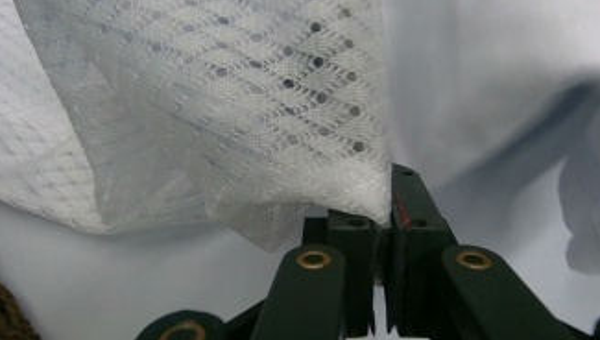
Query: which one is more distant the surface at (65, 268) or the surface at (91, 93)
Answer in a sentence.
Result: Between the surface at (65, 268) and the surface at (91, 93), the one lying at greater depth is the surface at (65, 268).
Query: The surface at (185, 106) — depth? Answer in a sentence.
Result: The surface at (185, 106) lies at roughly 3.2 inches from the camera.
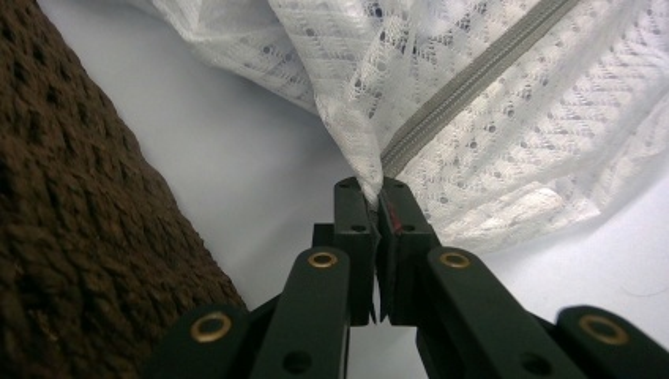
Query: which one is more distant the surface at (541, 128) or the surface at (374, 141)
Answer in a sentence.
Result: Between the surface at (541, 128) and the surface at (374, 141), the one lying at greater depth is the surface at (541, 128).
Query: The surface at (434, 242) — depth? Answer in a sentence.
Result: The surface at (434, 242) lies at roughly 2.9 inches from the camera.
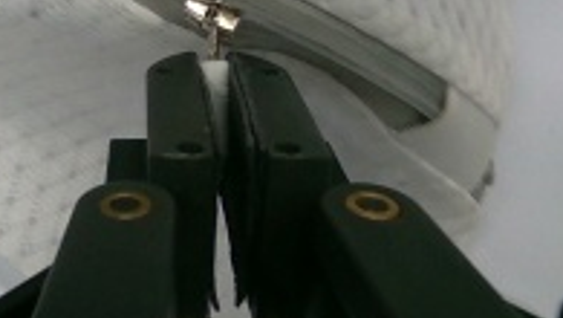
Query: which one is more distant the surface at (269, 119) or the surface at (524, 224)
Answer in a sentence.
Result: Between the surface at (269, 119) and the surface at (524, 224), the one lying at greater depth is the surface at (524, 224).
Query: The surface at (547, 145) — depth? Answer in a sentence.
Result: The surface at (547, 145) lies at roughly 6.8 inches from the camera.
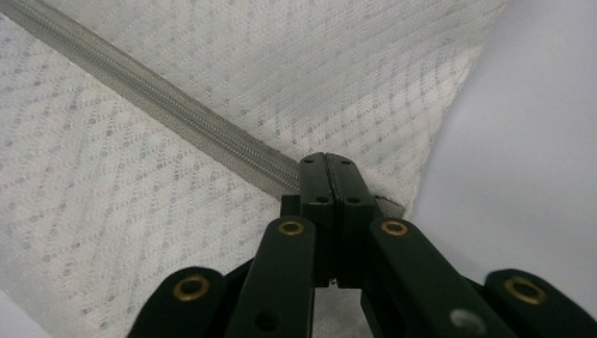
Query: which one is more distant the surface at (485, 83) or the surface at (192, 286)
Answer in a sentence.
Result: Between the surface at (485, 83) and the surface at (192, 286), the one lying at greater depth is the surface at (485, 83).
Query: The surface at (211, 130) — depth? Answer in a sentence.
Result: The surface at (211, 130) lies at roughly 5.1 inches from the camera.
